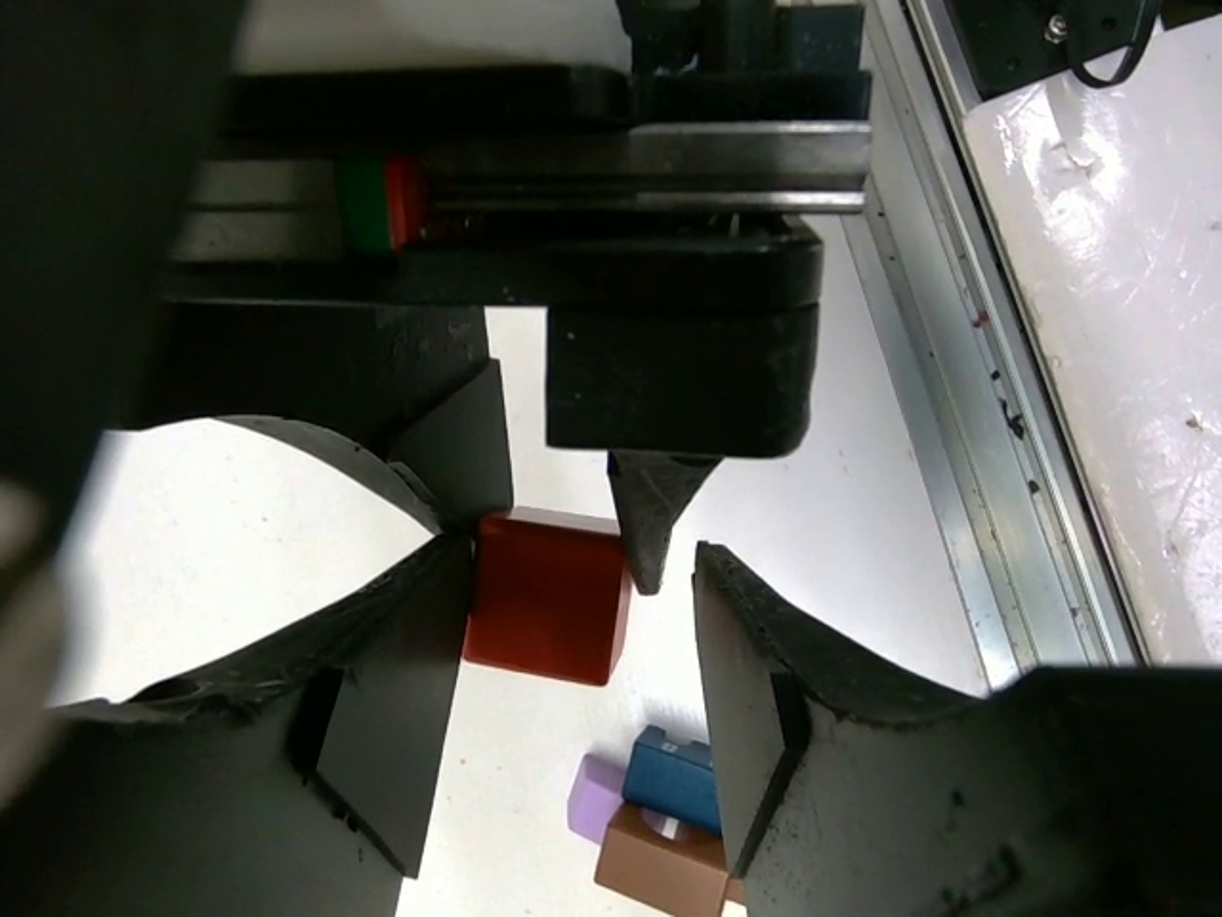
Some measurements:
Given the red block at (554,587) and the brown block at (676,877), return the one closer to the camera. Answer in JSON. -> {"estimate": "red block"}
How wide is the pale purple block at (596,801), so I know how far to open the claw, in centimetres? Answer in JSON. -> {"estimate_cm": 2.6}
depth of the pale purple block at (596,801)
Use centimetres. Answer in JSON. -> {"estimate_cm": 37.5}
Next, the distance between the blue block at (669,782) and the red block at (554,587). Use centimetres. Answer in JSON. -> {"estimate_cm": 25.3}
